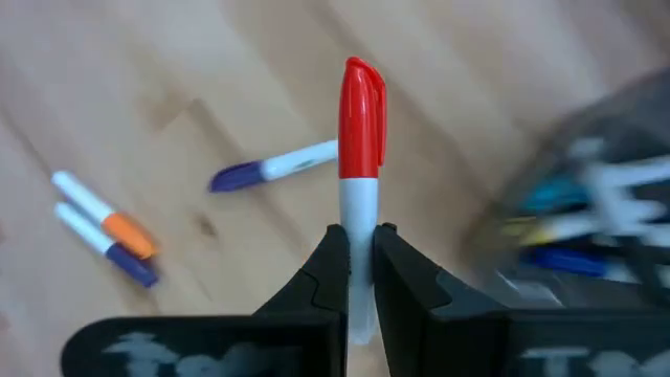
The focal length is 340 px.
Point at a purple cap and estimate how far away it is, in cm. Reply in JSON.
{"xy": [136, 267], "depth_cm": 21.8}
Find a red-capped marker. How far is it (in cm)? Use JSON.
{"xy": [363, 87], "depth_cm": 10.1}
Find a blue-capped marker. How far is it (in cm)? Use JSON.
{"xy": [89, 231], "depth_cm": 22.4}
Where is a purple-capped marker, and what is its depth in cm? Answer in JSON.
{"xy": [247, 174], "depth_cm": 20.1}
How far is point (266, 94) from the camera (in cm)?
21.1
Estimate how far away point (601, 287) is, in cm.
18.4
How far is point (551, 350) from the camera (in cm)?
3.6
